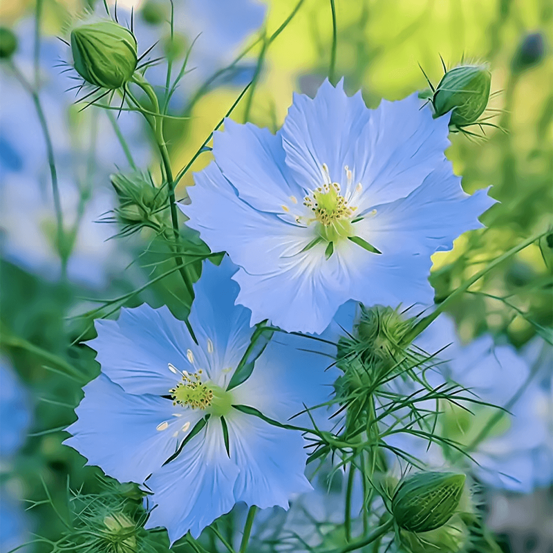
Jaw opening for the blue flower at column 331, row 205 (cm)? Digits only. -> 4.1
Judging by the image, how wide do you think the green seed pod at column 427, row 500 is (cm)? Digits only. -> 0.8
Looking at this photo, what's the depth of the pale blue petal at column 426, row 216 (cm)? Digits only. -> 16.4
